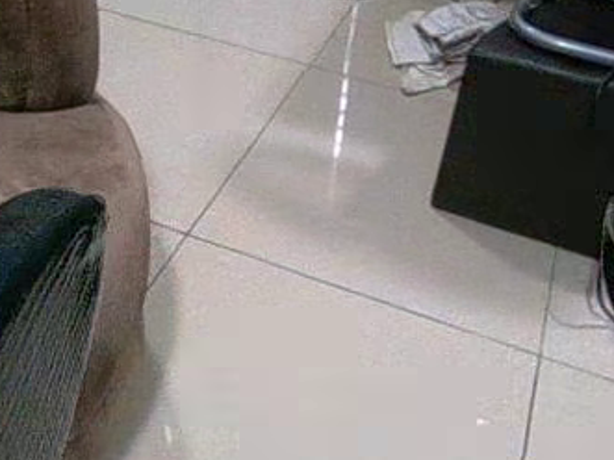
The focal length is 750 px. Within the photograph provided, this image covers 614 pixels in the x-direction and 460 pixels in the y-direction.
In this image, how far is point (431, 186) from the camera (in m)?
1.266

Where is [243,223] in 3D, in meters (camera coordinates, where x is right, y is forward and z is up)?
(-0.100, 1.181, 0.011)

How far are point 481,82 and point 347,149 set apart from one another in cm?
33.5

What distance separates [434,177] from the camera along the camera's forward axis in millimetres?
1289

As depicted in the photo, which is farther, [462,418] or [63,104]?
[462,418]

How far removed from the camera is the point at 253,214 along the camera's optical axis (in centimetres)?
119.5

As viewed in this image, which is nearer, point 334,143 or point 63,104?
point 63,104

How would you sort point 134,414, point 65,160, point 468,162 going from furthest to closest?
point 468,162 → point 134,414 → point 65,160

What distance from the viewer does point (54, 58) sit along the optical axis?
0.748 m

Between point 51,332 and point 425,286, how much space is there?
41.41 inches

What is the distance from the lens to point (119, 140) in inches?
30.96

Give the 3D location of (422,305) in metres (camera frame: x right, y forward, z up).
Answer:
(0.162, 1.090, -0.105)

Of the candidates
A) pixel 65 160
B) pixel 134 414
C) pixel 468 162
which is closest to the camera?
pixel 65 160

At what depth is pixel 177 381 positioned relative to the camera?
0.980m

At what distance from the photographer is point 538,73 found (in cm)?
99.9

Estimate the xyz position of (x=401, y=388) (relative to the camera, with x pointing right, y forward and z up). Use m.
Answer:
(0.120, 0.995, -0.201)

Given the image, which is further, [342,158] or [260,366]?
[342,158]

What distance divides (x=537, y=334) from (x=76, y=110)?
681 mm

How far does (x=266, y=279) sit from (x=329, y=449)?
0.272 m

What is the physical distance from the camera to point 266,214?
119.7cm

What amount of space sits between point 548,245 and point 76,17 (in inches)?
31.13

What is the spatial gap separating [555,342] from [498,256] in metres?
0.161

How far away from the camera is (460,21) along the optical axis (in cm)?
148.6
